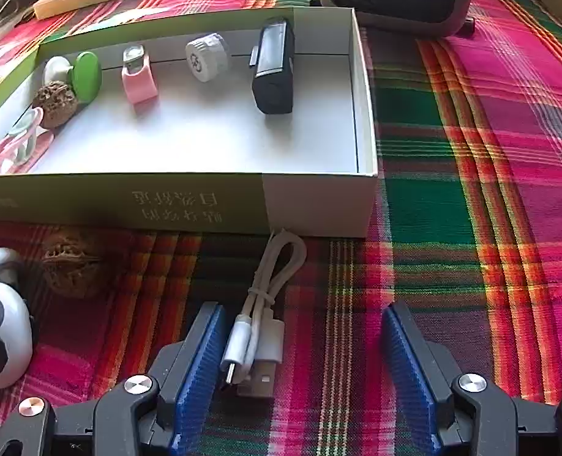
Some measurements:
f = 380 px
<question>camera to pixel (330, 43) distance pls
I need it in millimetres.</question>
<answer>Around 218 mm.</answer>
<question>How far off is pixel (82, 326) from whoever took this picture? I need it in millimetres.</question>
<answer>Around 131 mm.</answer>
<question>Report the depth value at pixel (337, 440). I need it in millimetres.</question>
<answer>Around 103 mm.</answer>
